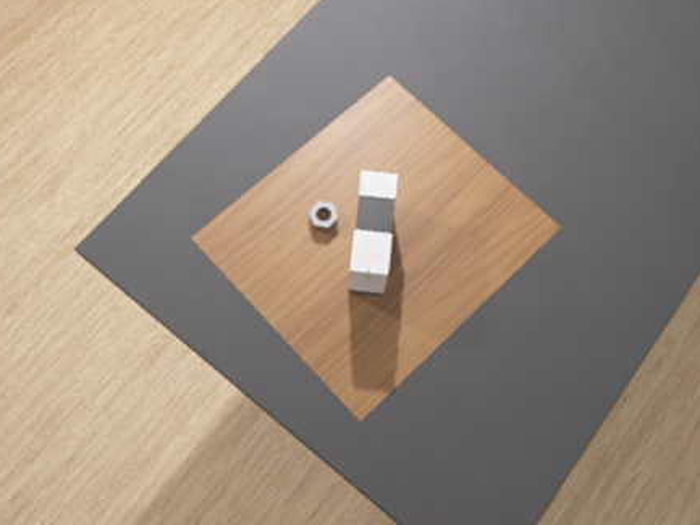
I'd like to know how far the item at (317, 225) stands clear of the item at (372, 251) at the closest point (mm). 27
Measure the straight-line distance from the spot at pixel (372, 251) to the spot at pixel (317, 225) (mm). 132
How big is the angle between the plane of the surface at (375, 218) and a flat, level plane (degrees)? 0
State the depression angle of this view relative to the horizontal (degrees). 71
